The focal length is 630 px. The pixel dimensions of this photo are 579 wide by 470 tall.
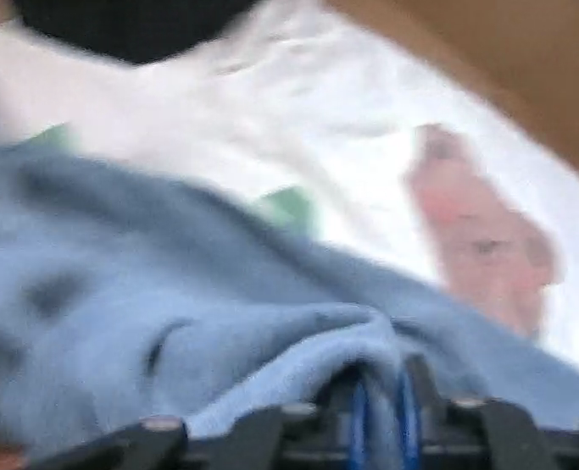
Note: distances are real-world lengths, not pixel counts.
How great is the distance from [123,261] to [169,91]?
0.161m

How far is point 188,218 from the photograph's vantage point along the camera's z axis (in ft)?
1.447

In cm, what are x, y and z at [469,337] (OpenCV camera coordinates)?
(15.1, 8.8, 51.2)

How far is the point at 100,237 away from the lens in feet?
1.342

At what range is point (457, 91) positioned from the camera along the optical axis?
0.697 m

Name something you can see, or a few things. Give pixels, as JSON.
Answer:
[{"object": "blue jeans", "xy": [29, 257]}]

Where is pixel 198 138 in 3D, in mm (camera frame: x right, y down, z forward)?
(-74, -76, 495)

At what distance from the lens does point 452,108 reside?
0.673 m

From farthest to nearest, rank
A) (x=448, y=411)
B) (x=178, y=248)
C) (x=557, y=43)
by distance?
(x=557, y=43)
(x=178, y=248)
(x=448, y=411)

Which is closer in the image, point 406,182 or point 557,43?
point 406,182

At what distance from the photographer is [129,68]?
0.489m

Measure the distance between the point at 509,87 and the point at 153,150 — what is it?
0.522 metres

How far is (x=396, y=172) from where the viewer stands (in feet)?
1.905

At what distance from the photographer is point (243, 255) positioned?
1.497ft

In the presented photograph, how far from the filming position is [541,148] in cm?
72.6

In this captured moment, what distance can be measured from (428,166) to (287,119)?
0.505 ft

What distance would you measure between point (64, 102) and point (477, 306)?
1.281 feet

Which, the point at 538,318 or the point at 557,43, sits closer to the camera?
the point at 538,318
